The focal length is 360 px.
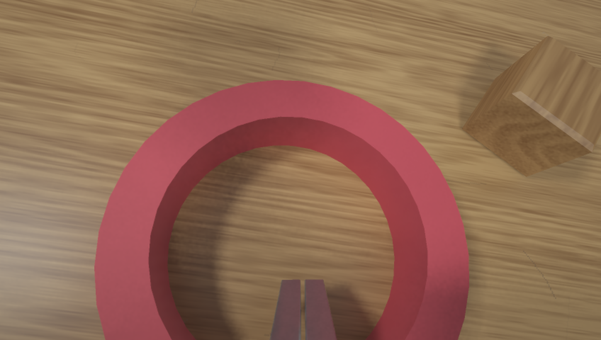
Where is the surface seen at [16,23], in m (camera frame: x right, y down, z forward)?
(-0.103, -0.053, 0.130)

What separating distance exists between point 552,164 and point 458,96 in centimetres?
4.3

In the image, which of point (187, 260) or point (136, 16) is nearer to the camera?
point (187, 260)

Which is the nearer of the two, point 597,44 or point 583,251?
point 583,251

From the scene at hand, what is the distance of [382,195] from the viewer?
0.12m

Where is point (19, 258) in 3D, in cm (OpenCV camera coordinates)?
(-8.4, 2.7, 10.7)

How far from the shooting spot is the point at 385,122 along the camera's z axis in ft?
0.37

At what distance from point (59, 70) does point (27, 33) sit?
19mm

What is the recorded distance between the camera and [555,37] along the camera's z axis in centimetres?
16.8

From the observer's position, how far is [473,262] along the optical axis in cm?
12.9

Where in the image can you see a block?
(541, 110)

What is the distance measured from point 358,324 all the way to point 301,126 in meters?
0.07

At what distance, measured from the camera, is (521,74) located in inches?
4.77

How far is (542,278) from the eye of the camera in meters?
0.13

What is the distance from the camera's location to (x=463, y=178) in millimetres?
138

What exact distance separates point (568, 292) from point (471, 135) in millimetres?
66

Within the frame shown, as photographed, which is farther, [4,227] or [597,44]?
[597,44]

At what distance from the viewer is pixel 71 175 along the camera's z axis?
117 mm
